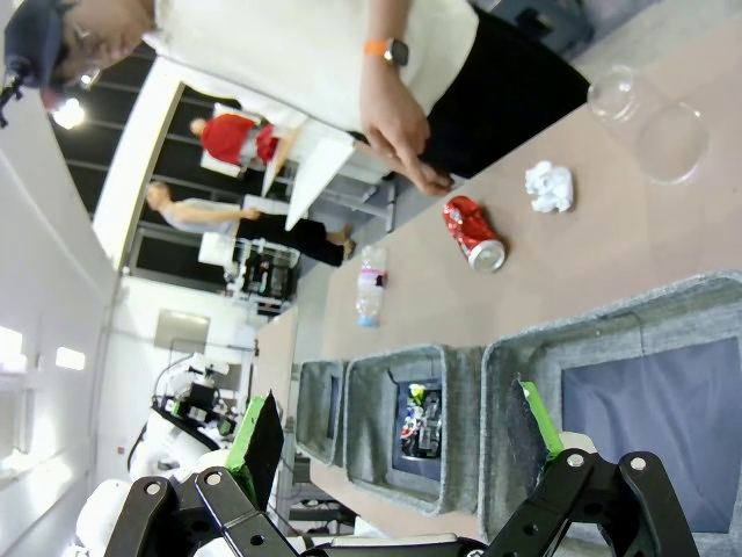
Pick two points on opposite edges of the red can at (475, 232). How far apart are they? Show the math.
Physical size ≈ 5.0 cm
Edges: (458, 244), (488, 225)
Apparent size = √((488 - 458)² + (244 - 225)²) = 36 px
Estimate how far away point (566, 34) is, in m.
1.606
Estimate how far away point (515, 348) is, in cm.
41.6
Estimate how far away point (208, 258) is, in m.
4.274
